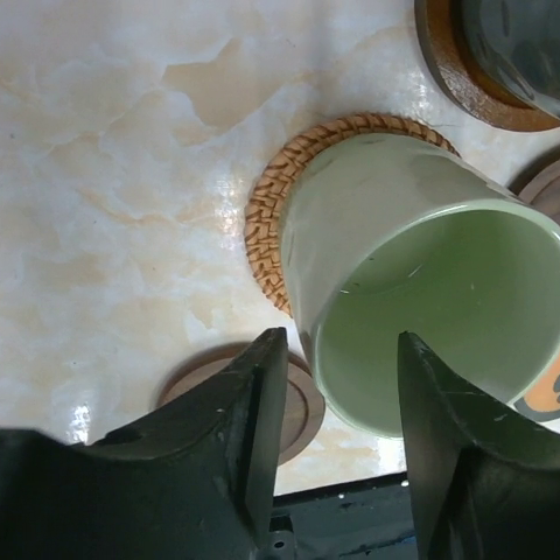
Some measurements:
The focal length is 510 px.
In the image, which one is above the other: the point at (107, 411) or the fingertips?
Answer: The fingertips.
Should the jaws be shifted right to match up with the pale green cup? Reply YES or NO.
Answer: YES.
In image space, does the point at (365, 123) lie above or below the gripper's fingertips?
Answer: Above.
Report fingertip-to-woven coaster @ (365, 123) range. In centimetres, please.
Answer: 10.2
